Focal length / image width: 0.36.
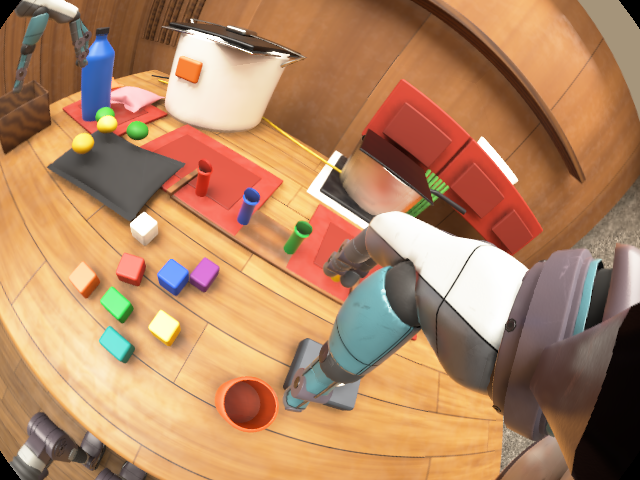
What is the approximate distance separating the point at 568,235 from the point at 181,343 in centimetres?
217.6

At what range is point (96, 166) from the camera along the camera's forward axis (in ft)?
1.036

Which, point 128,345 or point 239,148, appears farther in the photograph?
point 239,148

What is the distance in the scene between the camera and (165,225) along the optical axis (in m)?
0.389

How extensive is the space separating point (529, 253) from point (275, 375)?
1849mm

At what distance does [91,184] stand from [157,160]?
17.1 centimetres

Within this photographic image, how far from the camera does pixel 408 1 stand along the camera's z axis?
23.64 inches

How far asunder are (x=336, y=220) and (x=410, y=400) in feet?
1.660

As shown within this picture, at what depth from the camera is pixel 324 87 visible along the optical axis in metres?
1.017

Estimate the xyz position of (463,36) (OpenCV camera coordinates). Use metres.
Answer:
(0.648, -0.919, 0.604)

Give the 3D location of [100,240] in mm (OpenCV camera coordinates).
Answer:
(-409, 1, 293)

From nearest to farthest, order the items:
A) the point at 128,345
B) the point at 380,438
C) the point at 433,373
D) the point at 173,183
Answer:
the point at 128,345
the point at 380,438
the point at 173,183
the point at 433,373

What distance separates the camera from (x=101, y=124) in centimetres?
31.8

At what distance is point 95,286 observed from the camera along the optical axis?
24.5cm

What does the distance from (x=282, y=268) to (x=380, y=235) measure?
35.5cm

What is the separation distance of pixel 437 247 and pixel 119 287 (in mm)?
434

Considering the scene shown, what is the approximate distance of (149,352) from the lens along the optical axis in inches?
9.96

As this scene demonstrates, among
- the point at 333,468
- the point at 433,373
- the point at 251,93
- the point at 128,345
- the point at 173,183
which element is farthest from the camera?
the point at 251,93

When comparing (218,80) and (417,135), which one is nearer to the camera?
(218,80)

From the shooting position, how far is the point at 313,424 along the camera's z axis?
30.4 centimetres

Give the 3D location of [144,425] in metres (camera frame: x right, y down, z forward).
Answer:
(-0.247, 0.262, 0.181)

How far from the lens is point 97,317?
0.749 feet

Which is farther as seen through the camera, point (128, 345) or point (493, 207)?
point (493, 207)
